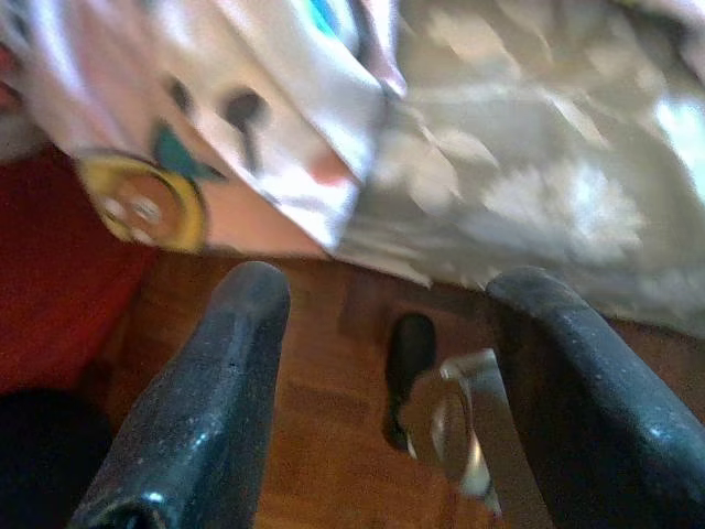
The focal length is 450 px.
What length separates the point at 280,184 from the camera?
214 mm

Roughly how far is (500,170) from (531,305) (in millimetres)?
196

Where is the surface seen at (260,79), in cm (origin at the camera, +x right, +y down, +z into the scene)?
(-4.0, -7.7, 18.6)

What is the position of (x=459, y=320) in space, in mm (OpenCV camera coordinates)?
(160, 88, 679)

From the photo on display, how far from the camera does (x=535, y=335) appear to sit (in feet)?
0.25

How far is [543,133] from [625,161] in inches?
2.03

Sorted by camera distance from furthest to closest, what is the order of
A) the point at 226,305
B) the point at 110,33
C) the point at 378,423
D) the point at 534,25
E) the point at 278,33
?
the point at 378,423, the point at 534,25, the point at 110,33, the point at 278,33, the point at 226,305

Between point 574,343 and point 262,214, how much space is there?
0.20 m

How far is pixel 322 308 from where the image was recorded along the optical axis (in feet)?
2.20

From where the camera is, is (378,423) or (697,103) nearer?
(697,103)

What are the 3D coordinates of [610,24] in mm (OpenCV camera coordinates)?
(138, -128, 235)

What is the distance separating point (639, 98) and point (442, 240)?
141 millimetres

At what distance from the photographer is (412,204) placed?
28.6 centimetres

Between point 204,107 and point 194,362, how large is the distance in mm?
160

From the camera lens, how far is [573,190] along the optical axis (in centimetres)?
26.3

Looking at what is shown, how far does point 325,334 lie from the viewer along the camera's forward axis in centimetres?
67.1

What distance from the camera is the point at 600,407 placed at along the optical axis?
0.06 metres

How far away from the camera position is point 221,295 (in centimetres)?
8.3

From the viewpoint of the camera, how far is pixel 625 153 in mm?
252

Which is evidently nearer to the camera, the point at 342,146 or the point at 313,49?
the point at 313,49

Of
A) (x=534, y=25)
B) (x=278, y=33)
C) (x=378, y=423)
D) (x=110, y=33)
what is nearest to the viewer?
(x=278, y=33)

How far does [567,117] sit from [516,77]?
0.124 ft

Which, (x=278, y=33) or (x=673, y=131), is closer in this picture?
(x=278, y=33)
